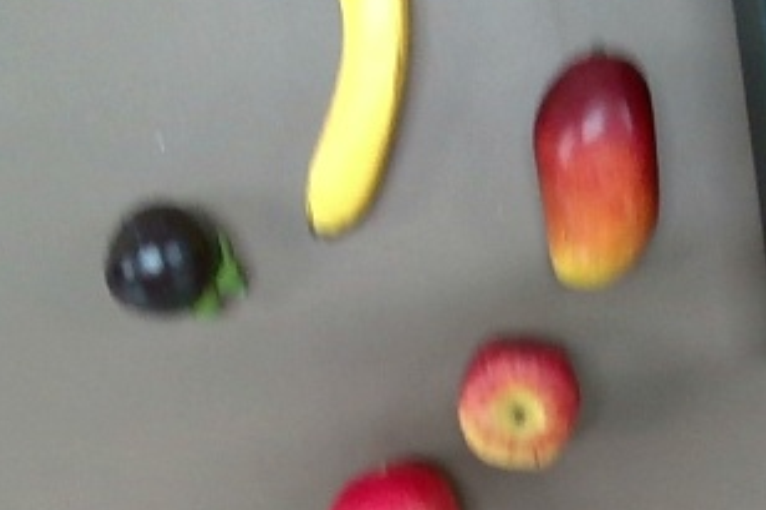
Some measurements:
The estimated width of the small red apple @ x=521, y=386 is 6.3 centimetres.
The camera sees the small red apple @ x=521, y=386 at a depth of 49.8 centimetres.
